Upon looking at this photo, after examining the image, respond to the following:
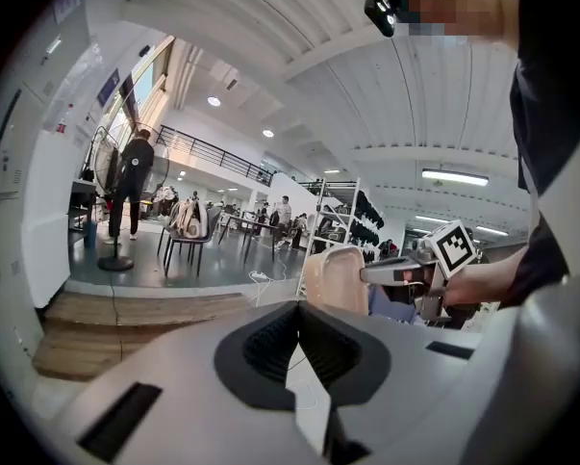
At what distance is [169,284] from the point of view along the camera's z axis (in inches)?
44.75

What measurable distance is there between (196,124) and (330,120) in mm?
6095

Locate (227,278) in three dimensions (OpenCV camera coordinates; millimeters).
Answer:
(-767, 568, 1669)

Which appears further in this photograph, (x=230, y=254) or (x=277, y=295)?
(x=230, y=254)

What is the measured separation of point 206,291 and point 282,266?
64.20 inches

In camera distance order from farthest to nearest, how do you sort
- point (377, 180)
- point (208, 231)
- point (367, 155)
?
point (377, 180) > point (367, 155) > point (208, 231)

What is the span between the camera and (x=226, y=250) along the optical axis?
280.9 centimetres

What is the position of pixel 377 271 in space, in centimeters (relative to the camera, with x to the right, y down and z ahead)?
(14.9, 6.9, 22.1)

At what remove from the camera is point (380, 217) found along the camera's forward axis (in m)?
2.772

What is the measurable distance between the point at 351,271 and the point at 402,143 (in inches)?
111.52

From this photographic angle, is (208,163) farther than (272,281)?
Yes

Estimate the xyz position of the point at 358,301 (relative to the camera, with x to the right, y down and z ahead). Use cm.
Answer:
(11.9, 12.3, 22.7)

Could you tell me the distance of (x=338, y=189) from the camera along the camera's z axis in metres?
2.171

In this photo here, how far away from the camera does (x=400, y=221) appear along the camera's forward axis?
433.1 centimetres

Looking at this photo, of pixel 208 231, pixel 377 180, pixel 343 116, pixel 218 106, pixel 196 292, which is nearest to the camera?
pixel 196 292

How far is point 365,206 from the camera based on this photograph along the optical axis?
2121mm

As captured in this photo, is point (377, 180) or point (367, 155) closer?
point (367, 155)

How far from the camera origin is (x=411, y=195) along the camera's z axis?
10.745ft

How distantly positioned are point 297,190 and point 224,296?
18.830 ft

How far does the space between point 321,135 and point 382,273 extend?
2.488 m

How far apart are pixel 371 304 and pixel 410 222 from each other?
410.2 cm

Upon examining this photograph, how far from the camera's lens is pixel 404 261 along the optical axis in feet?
0.709

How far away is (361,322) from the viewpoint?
7.0cm
